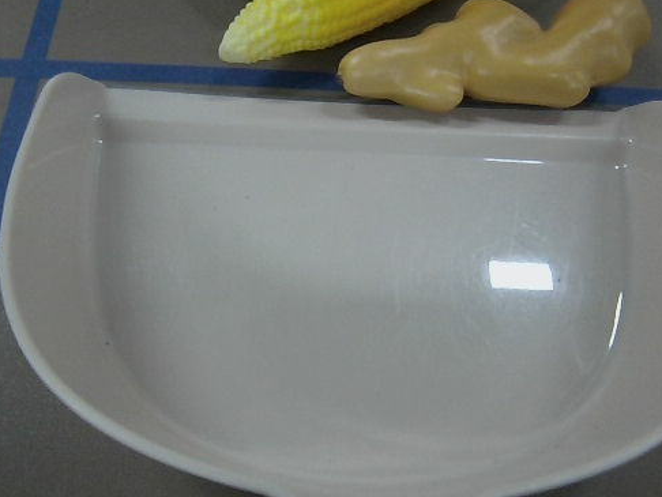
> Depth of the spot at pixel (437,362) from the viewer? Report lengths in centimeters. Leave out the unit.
21.6
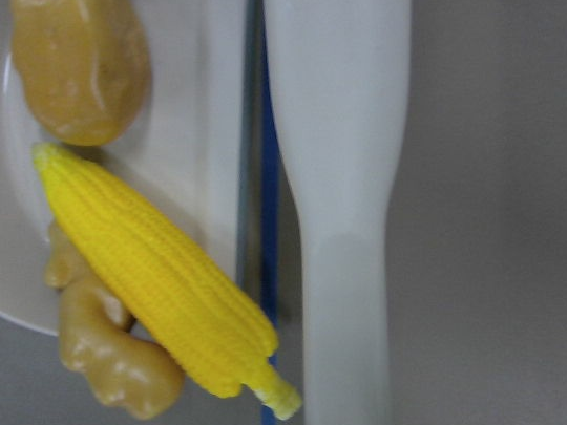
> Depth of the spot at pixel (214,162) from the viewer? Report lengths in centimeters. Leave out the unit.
27.7
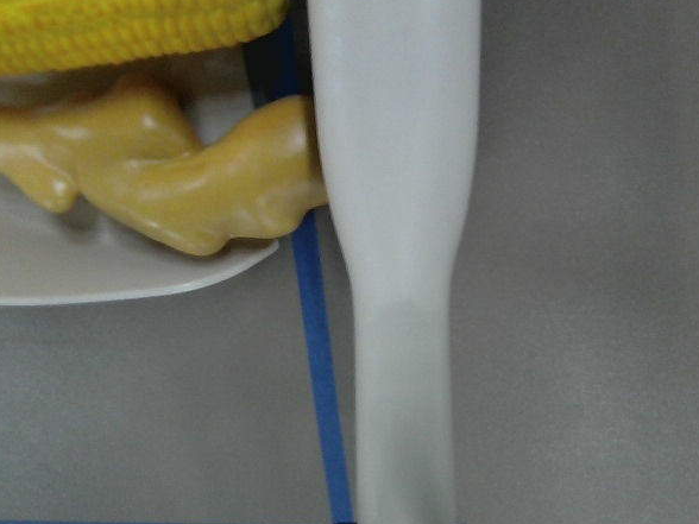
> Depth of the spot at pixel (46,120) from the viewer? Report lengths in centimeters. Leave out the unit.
16.5
